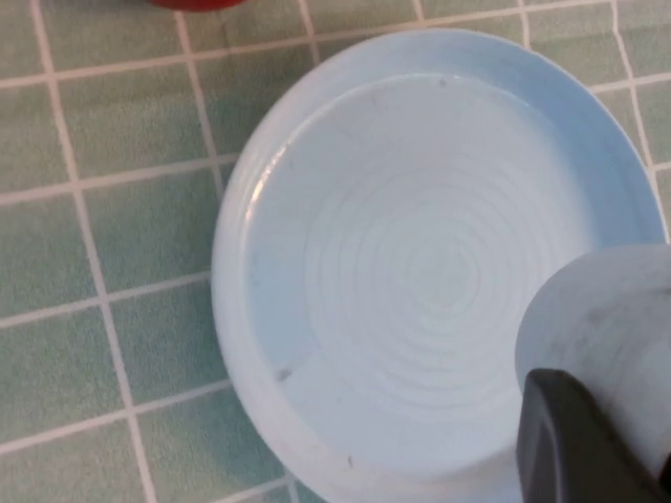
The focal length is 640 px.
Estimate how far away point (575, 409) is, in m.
0.10
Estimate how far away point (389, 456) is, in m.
0.27
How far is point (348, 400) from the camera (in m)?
0.27
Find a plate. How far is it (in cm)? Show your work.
Pixel: (419, 262)
Opposite edges: (297, 477), (532, 54)
Size in the image = √((532 − 297)² + (477 − 54)²) = 484 px
Actual size ≈ 21.0 cm
Depth = focal length × actual size ÷ size in the image = 640 × 21.0 ÷ 484 = 27.8 cm
